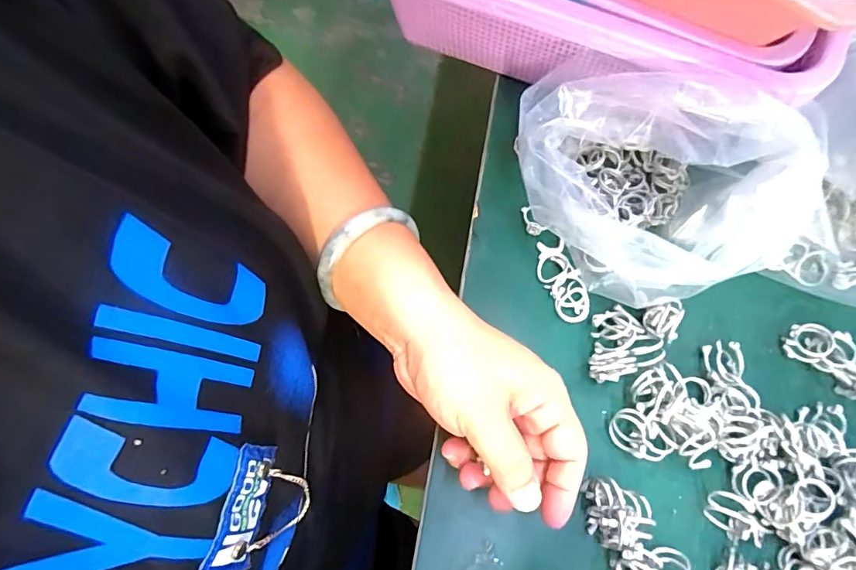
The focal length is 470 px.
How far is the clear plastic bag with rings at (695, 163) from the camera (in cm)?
28.4
